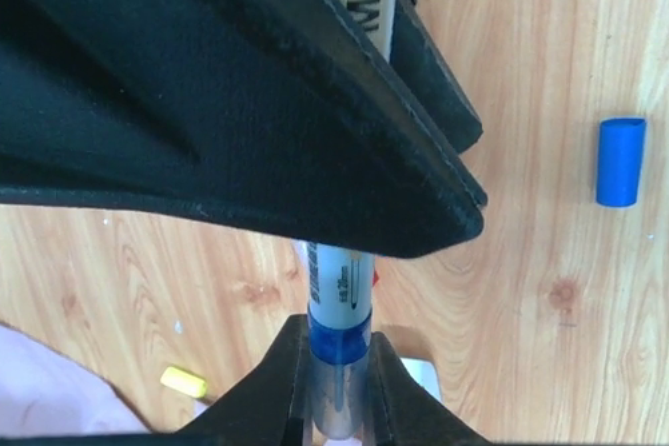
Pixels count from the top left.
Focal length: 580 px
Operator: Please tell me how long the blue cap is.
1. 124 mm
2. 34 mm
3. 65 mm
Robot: 2. 34 mm
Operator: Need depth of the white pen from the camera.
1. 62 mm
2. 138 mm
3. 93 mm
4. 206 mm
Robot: 3. 93 mm
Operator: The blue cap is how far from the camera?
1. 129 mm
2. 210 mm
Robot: 2. 210 mm
